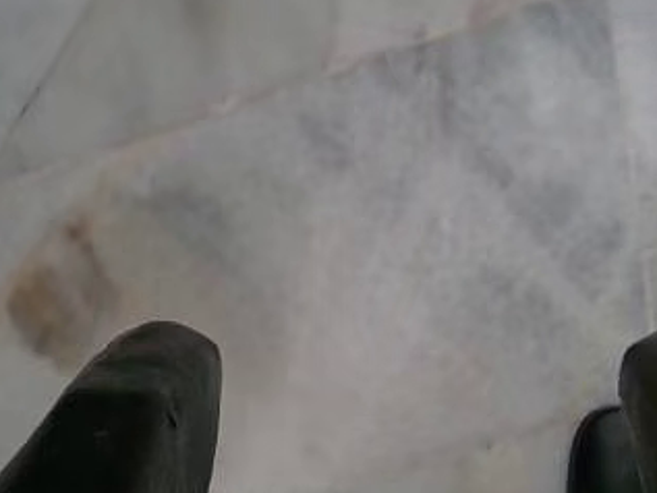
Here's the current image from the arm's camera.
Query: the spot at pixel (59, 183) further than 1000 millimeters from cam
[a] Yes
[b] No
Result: b
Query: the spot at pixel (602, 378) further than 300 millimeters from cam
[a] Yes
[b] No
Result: a
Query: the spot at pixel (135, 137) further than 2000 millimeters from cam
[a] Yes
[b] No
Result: b
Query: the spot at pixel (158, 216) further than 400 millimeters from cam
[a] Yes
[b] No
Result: a
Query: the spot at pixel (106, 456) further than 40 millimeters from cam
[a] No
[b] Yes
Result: b
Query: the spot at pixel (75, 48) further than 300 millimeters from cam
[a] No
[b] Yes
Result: b
